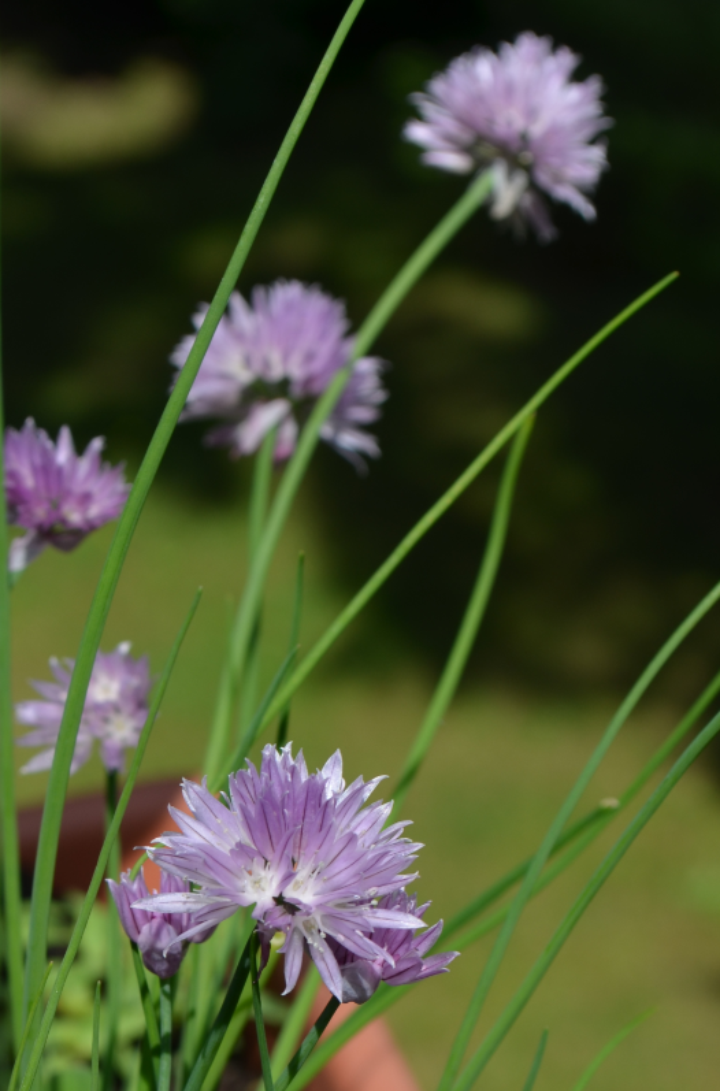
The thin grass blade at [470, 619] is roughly 0.3cm across.
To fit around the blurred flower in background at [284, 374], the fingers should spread 3.9cm.
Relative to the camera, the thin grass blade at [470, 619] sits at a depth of 28.3cm.
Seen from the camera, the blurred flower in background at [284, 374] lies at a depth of 31.4cm.
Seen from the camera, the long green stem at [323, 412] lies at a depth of 30.1cm.
